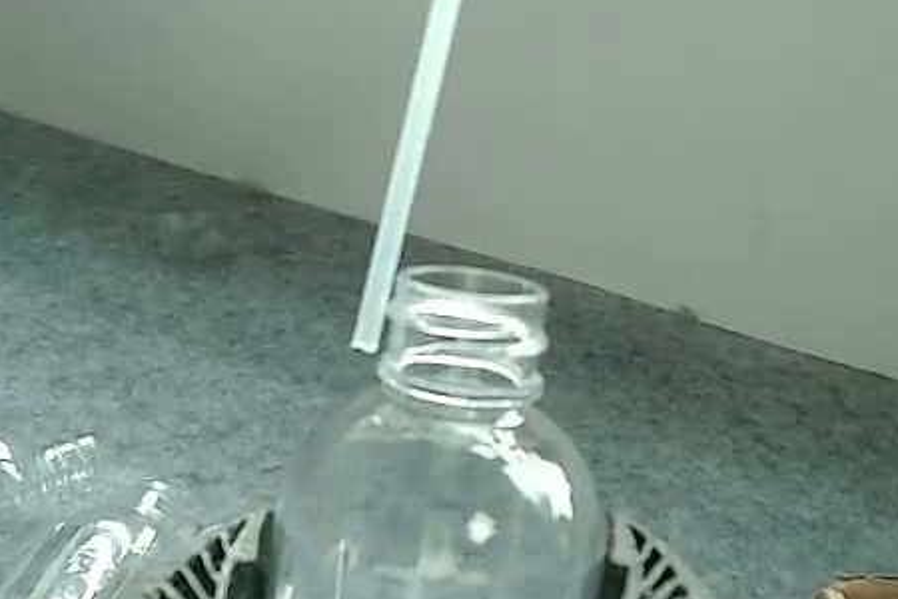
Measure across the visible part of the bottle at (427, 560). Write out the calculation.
True span ≈ 4.1 cm
Edge pixels: (276, 547), (598, 575)
Apparent span = √((598 − 276)² + (575 − 547)²) = 323 px
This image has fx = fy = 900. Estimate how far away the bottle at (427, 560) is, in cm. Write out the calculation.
Depth = focal length × true span / apparent span = 900 × 4.1 / 323 = 11.4 cm
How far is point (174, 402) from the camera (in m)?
0.34
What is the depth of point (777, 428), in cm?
38.3
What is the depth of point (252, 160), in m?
0.51
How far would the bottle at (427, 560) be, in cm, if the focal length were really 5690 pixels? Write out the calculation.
Depth = focal length × true span / apparent span = 5690 × 4.1 / 323 = 72.2 cm
